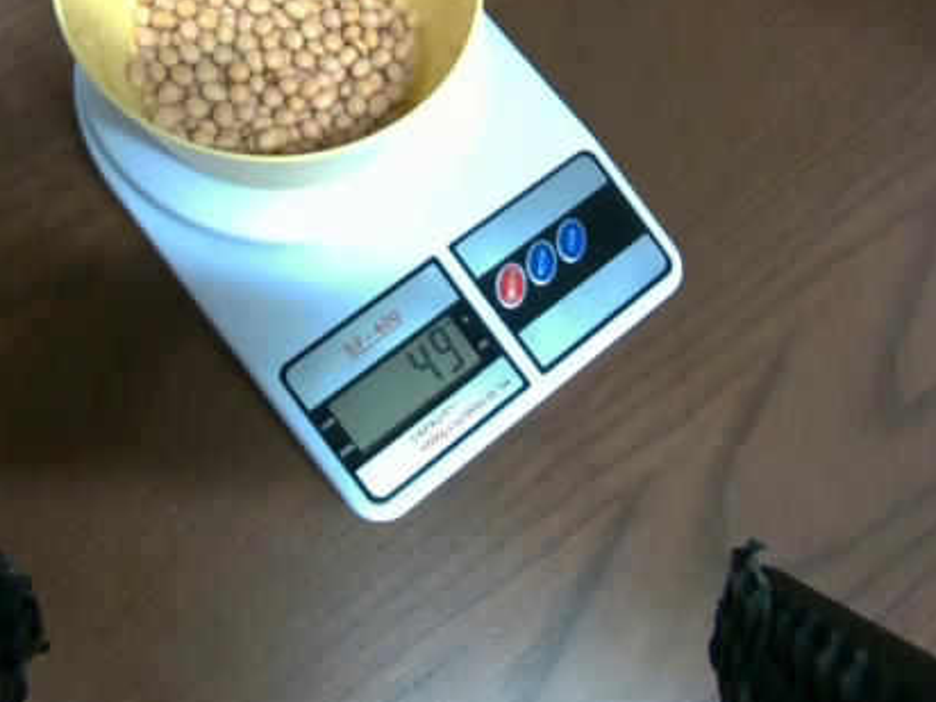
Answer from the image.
- end effector approach offset of the scale at x=266, y=257 (inches): 6.3
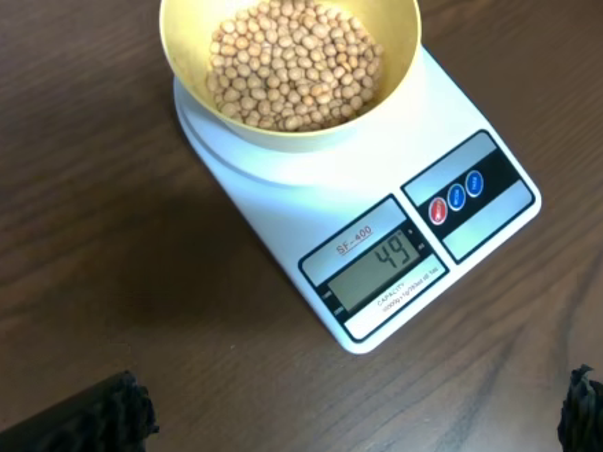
- end effector approach offset of the white rounded digital kitchen scale at x=371, y=165 (inches): 6.9
